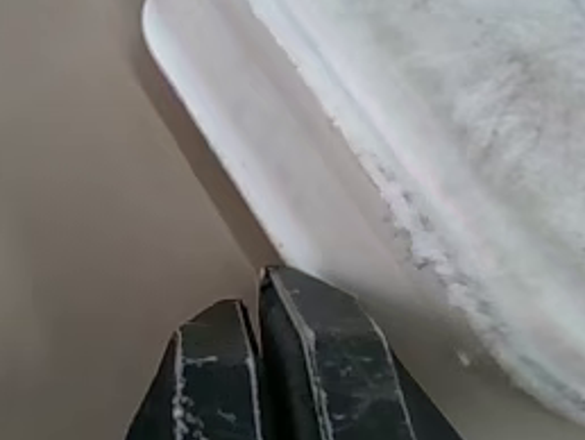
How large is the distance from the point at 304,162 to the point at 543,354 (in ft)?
0.109

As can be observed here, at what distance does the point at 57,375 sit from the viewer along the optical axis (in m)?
0.101

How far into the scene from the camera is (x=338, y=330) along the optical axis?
0.080 meters

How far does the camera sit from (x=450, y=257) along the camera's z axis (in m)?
0.088

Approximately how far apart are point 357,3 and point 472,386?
4.4cm

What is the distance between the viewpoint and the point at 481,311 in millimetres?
86

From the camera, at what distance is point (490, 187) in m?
0.092

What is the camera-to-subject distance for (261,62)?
0.103 metres

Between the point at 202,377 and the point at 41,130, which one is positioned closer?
the point at 202,377

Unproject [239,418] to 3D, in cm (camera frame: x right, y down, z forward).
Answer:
(-0.4, 1.5, 6.8)

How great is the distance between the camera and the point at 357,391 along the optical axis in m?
0.071

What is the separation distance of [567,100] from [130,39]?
2.46 inches

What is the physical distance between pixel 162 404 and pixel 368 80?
0.044 meters

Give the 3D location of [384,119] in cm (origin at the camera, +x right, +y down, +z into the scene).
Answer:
(0.9, -1.0, 9.4)

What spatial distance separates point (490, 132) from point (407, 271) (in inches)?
0.69

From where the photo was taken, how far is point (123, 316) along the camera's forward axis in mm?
108

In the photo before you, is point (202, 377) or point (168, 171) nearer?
point (202, 377)

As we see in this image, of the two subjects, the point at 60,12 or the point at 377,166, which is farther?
the point at 60,12

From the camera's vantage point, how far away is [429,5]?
0.348 ft

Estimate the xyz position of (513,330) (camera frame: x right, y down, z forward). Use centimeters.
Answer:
(2.0, 1.0, 8.5)
